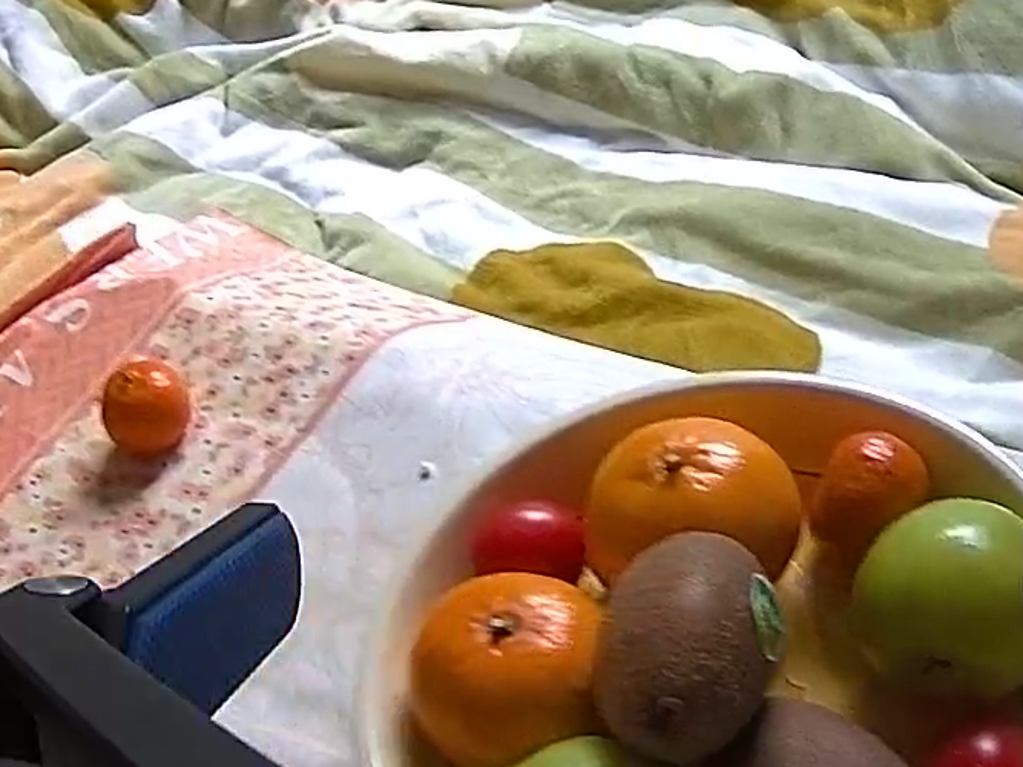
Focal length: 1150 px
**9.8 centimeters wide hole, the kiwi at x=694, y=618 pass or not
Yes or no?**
Yes

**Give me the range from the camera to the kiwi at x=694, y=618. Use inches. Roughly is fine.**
The camera is 10 inches from the kiwi at x=694, y=618.

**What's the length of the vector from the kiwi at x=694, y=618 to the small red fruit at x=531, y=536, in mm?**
They're about 84 millimeters apart.

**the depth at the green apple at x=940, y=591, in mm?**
Around 273 millimeters.

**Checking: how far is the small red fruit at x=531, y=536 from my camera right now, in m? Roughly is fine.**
Its depth is about 0.33 meters.

